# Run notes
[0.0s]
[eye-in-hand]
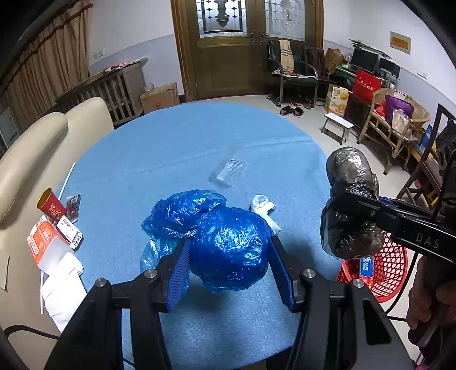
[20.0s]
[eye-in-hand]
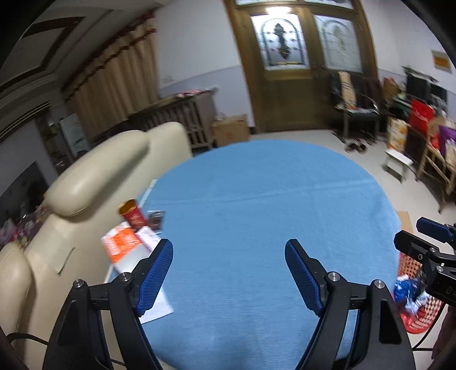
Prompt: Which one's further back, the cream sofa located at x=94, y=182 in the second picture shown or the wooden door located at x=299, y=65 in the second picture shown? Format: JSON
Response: {"estimate": "wooden door"}

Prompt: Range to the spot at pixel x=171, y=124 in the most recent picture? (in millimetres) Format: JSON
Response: {"estimate_mm": 951}

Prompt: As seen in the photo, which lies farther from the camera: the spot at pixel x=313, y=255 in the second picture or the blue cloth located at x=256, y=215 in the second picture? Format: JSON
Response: {"estimate": "blue cloth located at x=256, y=215 in the second picture"}

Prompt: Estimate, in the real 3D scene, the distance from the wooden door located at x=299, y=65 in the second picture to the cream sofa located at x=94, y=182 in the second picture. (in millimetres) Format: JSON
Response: {"estimate_mm": 2736}

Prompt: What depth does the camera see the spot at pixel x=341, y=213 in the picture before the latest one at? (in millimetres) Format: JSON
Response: {"estimate_mm": 119}

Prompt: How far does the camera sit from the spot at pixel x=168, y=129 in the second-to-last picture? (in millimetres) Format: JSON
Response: {"estimate_mm": 507}

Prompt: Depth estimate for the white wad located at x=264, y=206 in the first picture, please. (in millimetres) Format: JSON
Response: {"estimate_mm": 256}

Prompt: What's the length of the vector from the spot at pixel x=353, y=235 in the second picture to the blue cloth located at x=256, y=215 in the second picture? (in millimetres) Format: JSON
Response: {"estimate_mm": 239}

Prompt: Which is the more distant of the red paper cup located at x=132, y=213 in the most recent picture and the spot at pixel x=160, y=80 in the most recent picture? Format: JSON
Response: {"estimate": "spot at pixel x=160, y=80 in the most recent picture"}

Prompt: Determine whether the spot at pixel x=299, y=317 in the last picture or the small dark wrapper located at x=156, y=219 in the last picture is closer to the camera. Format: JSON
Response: {"estimate": "spot at pixel x=299, y=317 in the last picture"}

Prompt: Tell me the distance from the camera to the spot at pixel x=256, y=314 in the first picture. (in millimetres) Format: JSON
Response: {"estimate_mm": 182}

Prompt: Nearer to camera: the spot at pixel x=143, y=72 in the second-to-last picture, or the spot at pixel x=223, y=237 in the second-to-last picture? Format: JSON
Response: {"estimate": "spot at pixel x=223, y=237 in the second-to-last picture"}

